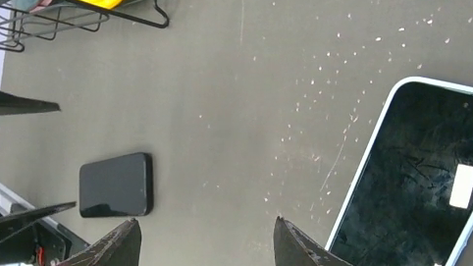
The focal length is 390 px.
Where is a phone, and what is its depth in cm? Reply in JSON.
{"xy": [116, 185], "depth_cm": 45.9}
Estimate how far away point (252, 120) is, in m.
0.34
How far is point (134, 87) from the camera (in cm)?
45.4
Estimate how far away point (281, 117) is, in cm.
32.0
